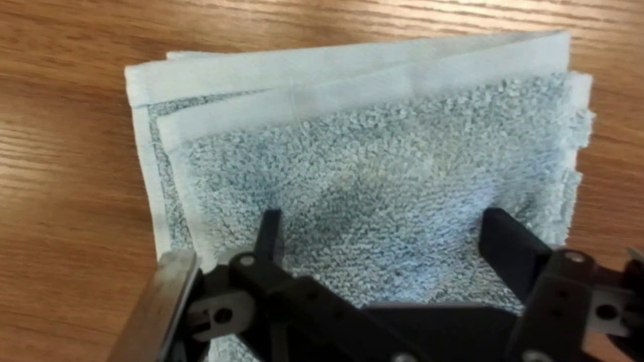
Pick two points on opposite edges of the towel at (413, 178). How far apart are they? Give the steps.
True span ≈ 18.9 cm
Opposite edges: (147, 193), (576, 169)
Span in the image = √((576 - 147)² + (193 - 169)²) = 430 px
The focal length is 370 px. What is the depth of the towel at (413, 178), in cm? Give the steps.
Distance = focal length × true span / span in the image = 370 × 18.9 / 430 = 16.3 cm
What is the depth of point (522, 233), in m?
0.14
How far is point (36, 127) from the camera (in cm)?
16.4
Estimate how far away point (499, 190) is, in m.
0.16
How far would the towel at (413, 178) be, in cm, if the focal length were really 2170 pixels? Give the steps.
Distance = focal length × true span / span in the image = 2170 × 18.9 / 430 = 95.4 cm
